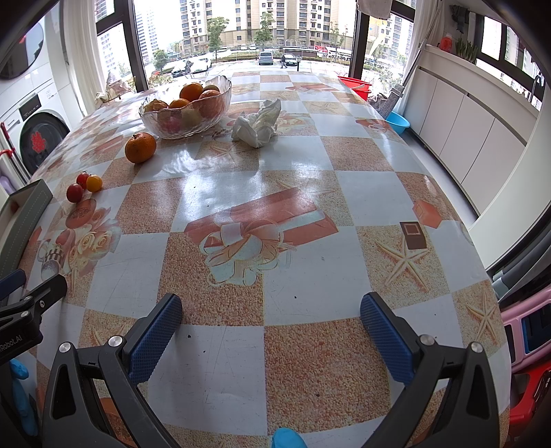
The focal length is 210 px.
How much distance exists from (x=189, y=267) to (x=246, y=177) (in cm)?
8.8

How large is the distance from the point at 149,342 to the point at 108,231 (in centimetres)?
12.3

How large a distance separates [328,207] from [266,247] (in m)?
0.056

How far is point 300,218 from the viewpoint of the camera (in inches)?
5.76

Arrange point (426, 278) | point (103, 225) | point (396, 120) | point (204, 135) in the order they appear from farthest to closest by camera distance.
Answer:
1. point (396, 120)
2. point (204, 135)
3. point (103, 225)
4. point (426, 278)

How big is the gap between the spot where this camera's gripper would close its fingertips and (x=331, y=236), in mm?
55

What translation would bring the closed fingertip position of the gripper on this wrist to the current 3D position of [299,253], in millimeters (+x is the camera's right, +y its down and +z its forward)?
(17, -25, 2)

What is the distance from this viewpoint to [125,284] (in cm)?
11.6

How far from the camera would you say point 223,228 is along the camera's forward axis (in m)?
0.142

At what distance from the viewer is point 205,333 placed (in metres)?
0.103

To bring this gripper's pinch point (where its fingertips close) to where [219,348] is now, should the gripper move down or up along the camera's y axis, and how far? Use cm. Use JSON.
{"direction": "down", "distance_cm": 2.3}

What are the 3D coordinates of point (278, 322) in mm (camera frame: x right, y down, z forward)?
(5, 46, 107)

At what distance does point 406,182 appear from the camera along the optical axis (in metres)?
0.168

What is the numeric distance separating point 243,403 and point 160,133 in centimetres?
26.3

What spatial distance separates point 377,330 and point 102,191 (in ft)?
0.872

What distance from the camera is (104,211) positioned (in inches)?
6.17

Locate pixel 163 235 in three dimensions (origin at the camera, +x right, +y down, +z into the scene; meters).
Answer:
(-0.077, 0.000, 0.139)

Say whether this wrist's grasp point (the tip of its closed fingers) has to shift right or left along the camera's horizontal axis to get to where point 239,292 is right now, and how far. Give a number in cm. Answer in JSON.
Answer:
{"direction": "left", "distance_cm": 1.8}

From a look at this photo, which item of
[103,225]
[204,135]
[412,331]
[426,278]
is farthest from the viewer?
[204,135]

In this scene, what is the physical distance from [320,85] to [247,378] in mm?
465

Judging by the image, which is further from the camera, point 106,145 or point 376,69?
point 376,69

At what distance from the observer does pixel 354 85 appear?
1.101 m

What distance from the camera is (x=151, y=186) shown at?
0.172 m

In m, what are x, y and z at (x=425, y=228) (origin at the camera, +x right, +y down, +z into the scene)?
(0.126, -0.006, 0.138)

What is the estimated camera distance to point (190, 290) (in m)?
0.117

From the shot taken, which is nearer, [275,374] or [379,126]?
[275,374]

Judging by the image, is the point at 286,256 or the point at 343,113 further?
the point at 343,113
